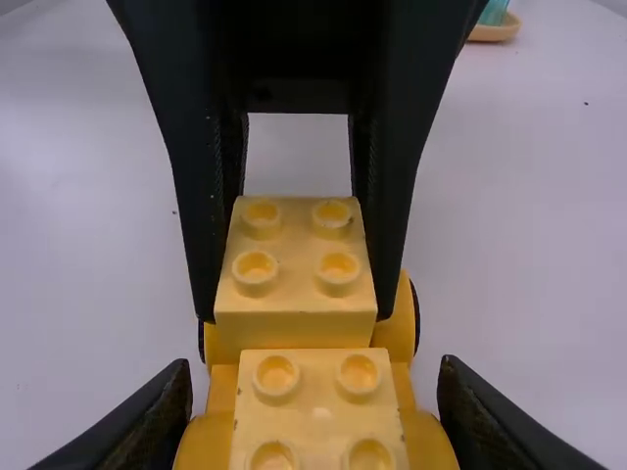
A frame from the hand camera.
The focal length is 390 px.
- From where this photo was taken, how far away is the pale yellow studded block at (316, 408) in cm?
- 7.0cm
